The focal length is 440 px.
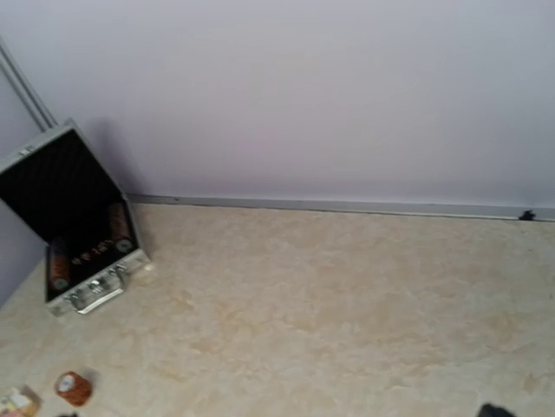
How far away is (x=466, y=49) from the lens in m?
0.469

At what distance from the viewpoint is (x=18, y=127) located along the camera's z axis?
0.893m

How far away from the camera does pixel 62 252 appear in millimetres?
830

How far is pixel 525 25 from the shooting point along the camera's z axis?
0.420 meters

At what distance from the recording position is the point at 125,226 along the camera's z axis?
0.815m

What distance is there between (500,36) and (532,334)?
0.329 metres

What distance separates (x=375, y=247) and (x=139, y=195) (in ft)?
1.957

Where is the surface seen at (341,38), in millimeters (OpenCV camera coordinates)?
(85, -213, 530)

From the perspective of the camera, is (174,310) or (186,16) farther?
(174,310)

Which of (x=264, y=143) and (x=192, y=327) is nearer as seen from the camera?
(x=192, y=327)

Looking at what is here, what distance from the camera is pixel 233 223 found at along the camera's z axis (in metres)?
0.763

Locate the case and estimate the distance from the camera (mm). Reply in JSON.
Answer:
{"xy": [82, 239], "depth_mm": 848}

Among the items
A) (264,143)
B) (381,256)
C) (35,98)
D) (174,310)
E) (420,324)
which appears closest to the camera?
(420,324)

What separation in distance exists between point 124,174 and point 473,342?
2.581 feet

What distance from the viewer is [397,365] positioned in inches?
18.28

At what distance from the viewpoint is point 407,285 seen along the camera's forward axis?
0.542 metres

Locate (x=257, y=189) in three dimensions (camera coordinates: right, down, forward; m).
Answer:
(-0.028, -0.035, 0.804)

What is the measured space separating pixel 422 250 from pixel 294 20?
34.5cm
